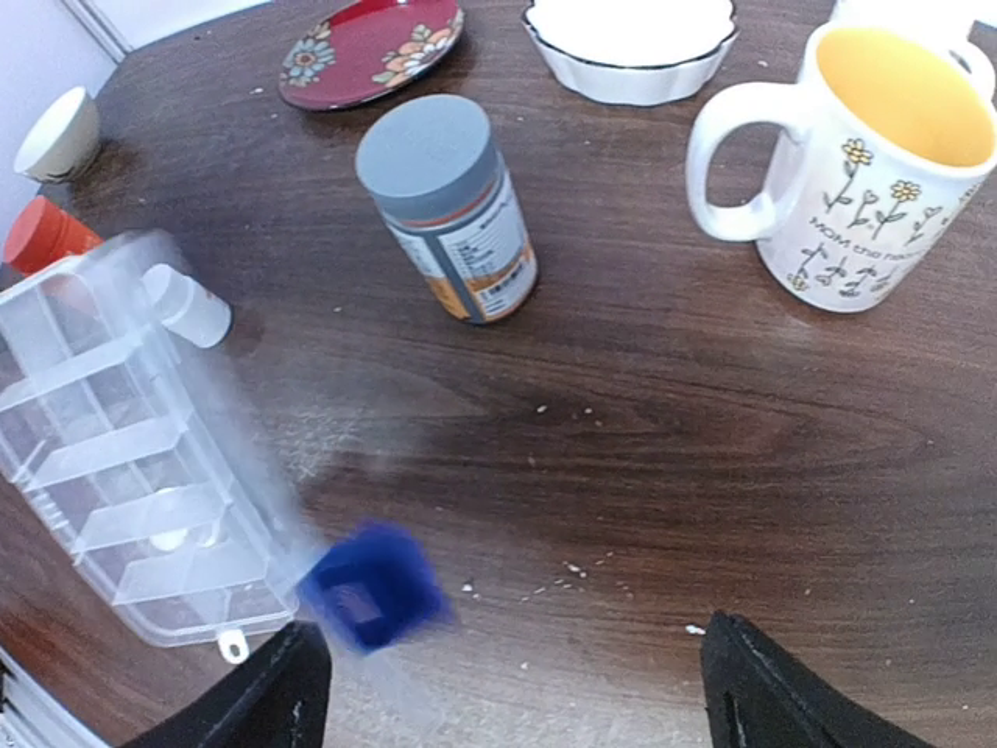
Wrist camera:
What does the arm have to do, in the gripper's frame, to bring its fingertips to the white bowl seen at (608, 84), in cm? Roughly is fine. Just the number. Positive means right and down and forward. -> (6, -13, 26)
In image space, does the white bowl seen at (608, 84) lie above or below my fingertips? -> above
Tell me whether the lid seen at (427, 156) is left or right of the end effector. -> left
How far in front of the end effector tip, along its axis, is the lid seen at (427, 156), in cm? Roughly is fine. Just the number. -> 13
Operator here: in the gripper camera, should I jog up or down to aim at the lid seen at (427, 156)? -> up
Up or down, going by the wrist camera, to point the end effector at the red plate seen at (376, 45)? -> up
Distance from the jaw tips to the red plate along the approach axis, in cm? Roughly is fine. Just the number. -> 38
